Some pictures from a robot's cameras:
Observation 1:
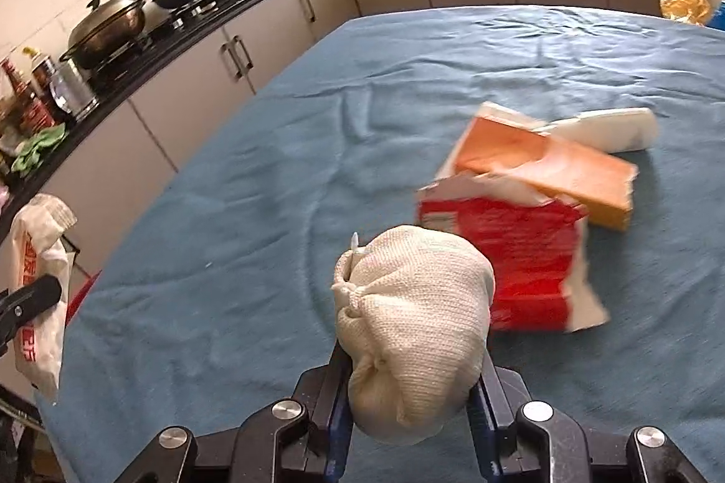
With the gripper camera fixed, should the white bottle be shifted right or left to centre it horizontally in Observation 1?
Left.
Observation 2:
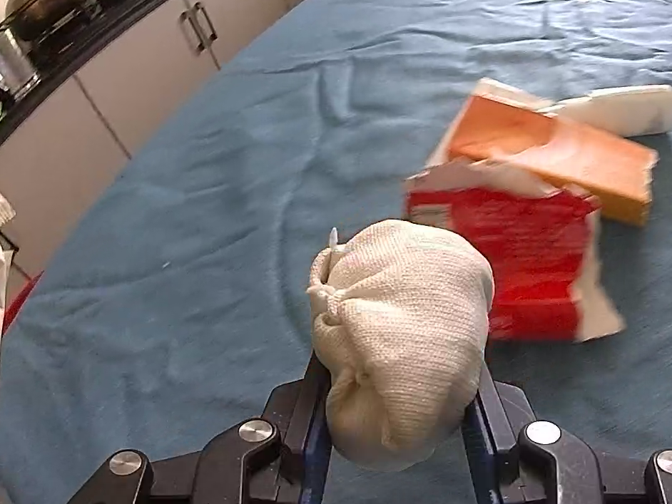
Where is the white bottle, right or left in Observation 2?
Right.
